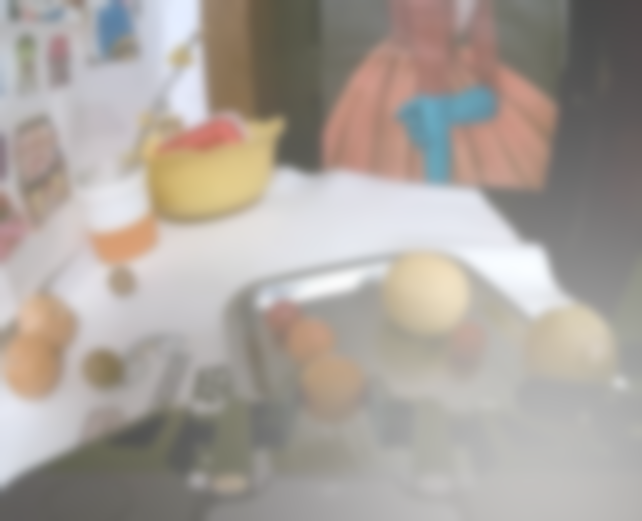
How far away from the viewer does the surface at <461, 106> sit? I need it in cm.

71.1

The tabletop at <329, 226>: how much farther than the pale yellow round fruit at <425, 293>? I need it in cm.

18.9

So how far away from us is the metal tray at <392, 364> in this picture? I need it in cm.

21.0

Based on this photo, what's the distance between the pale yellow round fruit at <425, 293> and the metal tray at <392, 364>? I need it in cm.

5.0

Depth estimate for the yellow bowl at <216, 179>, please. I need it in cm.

37.6

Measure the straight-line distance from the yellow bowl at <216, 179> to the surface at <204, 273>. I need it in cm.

11.8

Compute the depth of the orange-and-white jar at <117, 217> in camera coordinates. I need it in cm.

31.2

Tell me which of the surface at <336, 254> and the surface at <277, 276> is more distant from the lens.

surface at <336, 254>

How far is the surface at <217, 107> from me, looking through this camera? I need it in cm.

52.2

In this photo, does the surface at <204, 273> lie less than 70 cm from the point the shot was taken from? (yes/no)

yes

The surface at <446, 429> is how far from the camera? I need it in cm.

7.9

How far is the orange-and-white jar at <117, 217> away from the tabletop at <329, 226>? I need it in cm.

23.3

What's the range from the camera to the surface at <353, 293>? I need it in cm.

27.9

